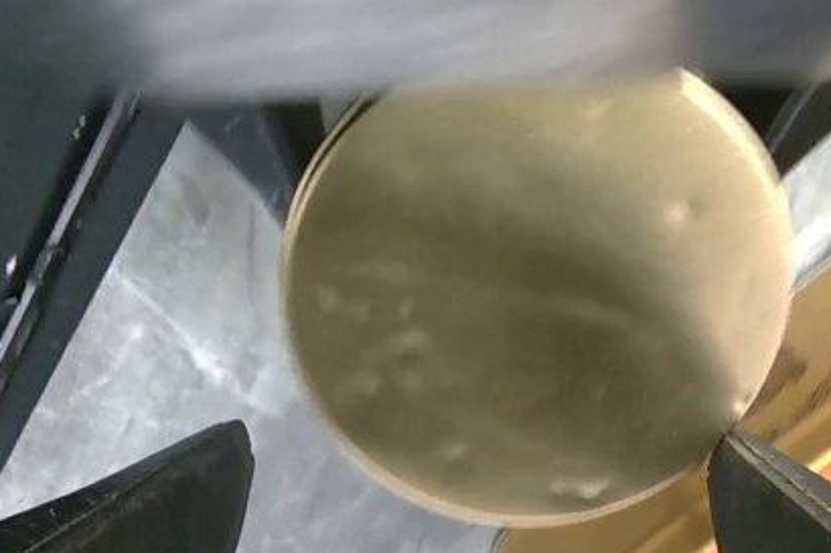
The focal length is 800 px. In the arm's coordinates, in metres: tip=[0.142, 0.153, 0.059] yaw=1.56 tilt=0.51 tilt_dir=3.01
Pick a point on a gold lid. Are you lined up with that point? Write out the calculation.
Gold lid: at (536, 280)
Spot straight below the gripper: (471, 445)
Error right in the image ≈ 0.010 m
Error up in the image ≈ 0.036 m
Image right, in the arm's axes = (cos(yaw), sin(yaw)) = (cos(1.56), sin(1.56)) = (0.011, 1.000)
Image up, in the arm's axes = (-sin(yaw), cos(yaw)) = (-1.000, 0.011)
Move = error right × image right + error up × image up = 0.010 × (0.011, 1.000) + 0.036 × (-1.000, 0.011) = (-0.036, 0.010) m
Target = tip + move = (0.142, 0.153) + (-0.036, 0.010) = (0.106, 0.163) m
Distance to move = √((-0.036)² + 0.010²) = 0.037 m
Lined up (within 0.02 m)? 0.037 ≥ 0.02, so no
